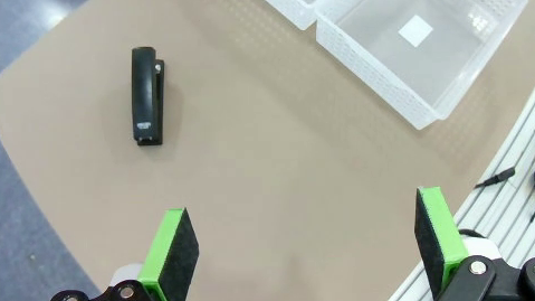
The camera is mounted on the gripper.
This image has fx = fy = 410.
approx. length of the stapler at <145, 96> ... 4.7 inches
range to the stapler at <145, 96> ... 18.5 inches
